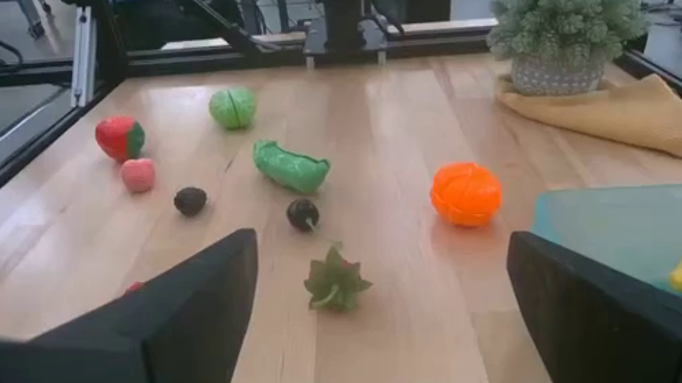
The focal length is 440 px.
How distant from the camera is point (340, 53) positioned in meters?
0.649

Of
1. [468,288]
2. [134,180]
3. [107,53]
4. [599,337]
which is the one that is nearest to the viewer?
[599,337]

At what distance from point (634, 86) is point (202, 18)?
558mm

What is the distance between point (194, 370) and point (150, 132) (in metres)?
0.501

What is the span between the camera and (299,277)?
0.308 metres

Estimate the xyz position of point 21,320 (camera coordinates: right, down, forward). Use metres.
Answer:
(-0.208, 0.084, 0.289)

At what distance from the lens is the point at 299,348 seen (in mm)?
257

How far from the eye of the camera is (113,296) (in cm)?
30.3

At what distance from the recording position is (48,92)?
687 mm

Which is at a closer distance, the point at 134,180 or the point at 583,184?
the point at 583,184

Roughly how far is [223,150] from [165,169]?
61 mm

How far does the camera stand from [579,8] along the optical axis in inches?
15.81

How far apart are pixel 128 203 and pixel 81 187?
0.069 metres

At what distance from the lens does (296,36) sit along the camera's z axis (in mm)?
774

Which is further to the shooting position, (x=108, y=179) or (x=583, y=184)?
(x=108, y=179)

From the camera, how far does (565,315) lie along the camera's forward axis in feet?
0.279

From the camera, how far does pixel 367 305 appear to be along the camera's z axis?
28.2 centimetres

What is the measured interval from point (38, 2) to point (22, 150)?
4160 millimetres

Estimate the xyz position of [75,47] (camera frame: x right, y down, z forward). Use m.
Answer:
(-0.372, -0.203, 0.615)

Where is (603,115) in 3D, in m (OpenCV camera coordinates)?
(0.259, -0.075, 0.429)

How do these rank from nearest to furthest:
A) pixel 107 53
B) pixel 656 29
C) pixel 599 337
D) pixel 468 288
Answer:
1. pixel 599 337
2. pixel 468 288
3. pixel 107 53
4. pixel 656 29

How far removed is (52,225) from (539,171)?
16.90 inches

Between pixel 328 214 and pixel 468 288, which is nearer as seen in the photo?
pixel 468 288
